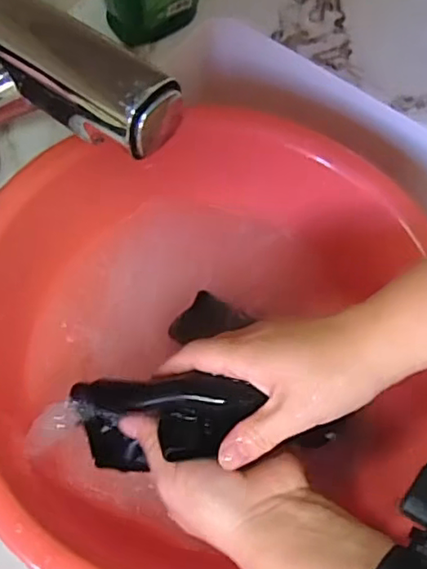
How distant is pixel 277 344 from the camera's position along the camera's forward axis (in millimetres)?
341

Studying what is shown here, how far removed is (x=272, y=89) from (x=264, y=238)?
0.451ft

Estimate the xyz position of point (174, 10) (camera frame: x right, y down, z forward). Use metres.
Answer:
(-0.033, -0.221, 0.483)

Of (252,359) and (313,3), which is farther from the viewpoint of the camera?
(313,3)

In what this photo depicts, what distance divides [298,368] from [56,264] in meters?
0.233

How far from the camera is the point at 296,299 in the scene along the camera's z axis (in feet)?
1.713

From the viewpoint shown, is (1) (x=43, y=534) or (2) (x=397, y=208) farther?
(2) (x=397, y=208)

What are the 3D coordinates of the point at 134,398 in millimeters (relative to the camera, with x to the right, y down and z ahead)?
(-49, 70, 356)

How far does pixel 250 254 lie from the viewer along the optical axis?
20.51 inches

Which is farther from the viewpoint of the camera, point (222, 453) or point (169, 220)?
point (169, 220)

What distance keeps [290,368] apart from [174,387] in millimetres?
75

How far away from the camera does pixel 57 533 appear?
1.106ft

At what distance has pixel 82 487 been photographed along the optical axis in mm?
423

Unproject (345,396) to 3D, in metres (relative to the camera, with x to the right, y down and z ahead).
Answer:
(0.070, 0.061, 0.328)

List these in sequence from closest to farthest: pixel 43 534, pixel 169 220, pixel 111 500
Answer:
pixel 43 534, pixel 111 500, pixel 169 220

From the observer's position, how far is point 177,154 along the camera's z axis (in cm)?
48.9

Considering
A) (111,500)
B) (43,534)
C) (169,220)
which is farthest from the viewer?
(169,220)

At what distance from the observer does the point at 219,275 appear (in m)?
0.518

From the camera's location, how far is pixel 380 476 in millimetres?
401

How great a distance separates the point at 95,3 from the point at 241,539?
455 millimetres

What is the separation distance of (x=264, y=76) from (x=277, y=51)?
0.082 ft

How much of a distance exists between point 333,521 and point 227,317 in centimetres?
20.5

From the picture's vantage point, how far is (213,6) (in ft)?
1.729
